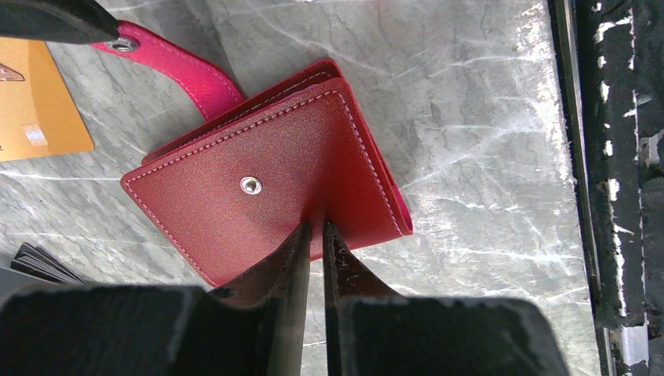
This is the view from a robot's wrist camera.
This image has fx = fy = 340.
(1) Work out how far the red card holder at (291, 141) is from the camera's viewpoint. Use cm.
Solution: approx. 12.3 cm
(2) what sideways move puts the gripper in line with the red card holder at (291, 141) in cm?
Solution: left by 0.8 cm
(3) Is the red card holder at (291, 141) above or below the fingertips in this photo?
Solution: above
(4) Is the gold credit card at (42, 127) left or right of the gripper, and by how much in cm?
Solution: left by 13.2 cm
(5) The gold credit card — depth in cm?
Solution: approx. 15.9 cm
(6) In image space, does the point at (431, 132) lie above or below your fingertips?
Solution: above
